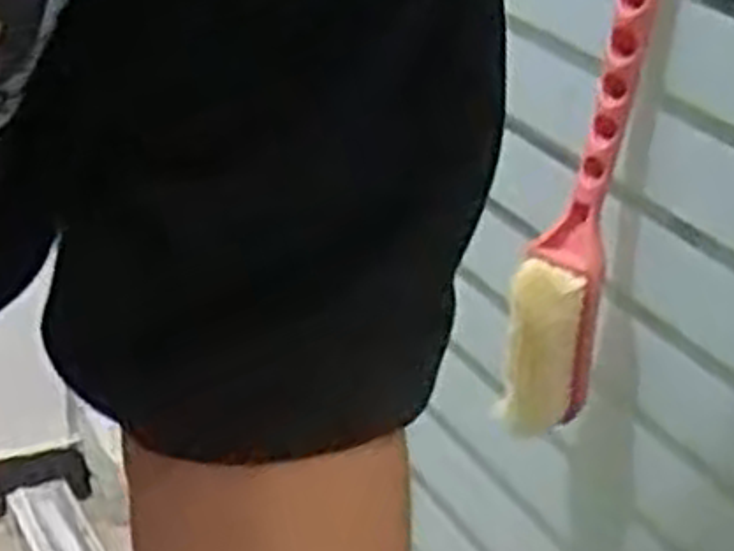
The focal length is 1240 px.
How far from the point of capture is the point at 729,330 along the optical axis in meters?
0.44

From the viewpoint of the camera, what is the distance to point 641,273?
18.87 inches

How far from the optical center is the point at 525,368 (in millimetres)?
488

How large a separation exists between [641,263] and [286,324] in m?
0.21

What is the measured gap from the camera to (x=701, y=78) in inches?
16.87

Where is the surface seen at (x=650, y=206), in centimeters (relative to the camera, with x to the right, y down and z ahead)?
(10.9, -2.7, 46.9)

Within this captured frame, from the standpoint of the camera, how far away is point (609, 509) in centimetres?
52.3

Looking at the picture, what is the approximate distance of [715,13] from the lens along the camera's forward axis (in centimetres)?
41.7

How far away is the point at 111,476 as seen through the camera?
5.673 ft

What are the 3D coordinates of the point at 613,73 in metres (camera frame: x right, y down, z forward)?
(0.091, -0.075, 0.451)

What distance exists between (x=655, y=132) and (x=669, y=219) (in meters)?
0.03

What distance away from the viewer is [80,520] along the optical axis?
1670 mm

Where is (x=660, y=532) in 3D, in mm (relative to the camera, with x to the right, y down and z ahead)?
(120, 105, 495)

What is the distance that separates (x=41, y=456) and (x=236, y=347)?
5.025 feet

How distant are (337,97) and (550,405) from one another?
22.6 centimetres

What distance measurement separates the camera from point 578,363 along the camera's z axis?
0.49m
